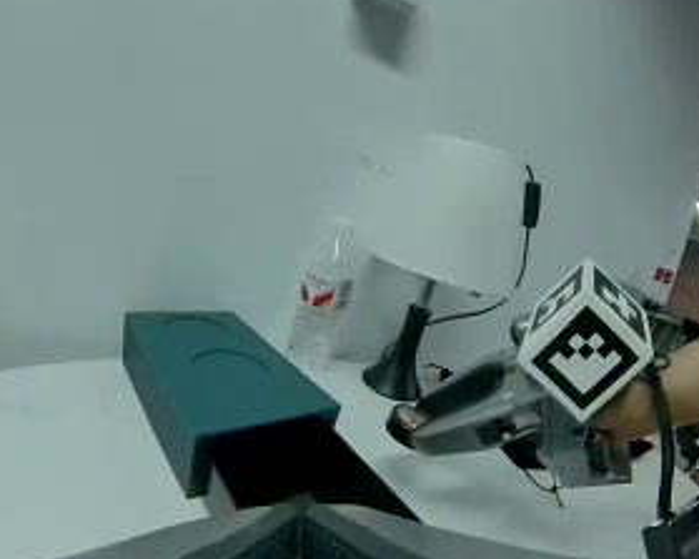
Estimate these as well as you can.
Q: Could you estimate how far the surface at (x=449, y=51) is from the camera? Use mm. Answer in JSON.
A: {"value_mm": 573}
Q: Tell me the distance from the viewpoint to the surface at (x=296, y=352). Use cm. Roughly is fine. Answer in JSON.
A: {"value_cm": 54}
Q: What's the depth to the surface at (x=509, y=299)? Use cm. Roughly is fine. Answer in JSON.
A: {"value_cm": 84}
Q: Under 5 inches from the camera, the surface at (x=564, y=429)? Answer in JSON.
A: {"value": false}
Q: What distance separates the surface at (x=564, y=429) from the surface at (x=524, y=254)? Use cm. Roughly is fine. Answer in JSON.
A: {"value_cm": 33}
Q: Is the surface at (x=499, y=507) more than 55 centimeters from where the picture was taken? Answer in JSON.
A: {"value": false}
